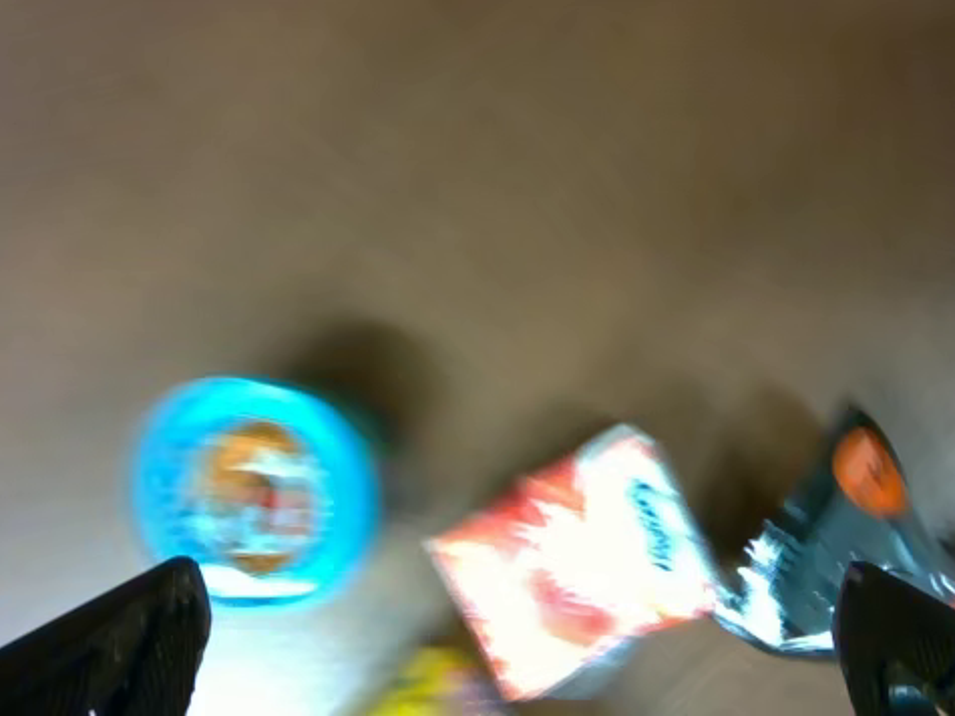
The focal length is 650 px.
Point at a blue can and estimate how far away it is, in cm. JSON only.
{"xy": [256, 475], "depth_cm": 20.3}
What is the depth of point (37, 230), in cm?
25.5
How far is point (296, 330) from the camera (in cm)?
23.8
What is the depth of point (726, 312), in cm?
21.5
